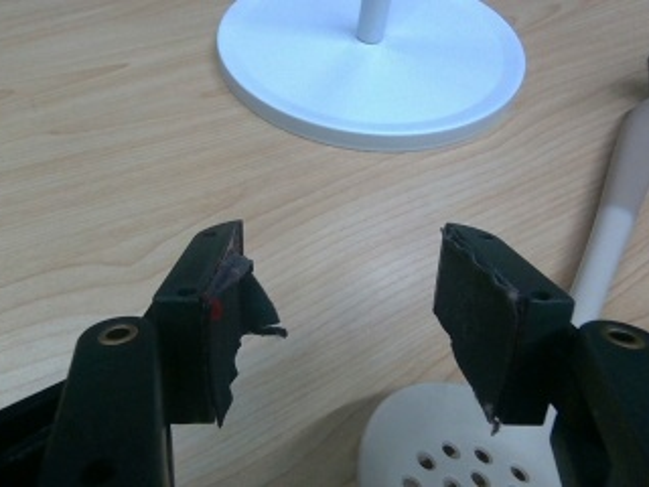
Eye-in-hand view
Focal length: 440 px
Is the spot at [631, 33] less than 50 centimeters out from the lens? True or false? true
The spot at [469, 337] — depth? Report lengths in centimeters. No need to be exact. 9 centimeters
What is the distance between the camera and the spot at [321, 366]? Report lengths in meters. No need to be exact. 0.18 meters
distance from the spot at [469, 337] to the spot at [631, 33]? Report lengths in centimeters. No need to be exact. 39 centimeters
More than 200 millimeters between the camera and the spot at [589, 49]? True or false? true
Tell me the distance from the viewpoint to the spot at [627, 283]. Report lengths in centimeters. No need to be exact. 22 centimeters
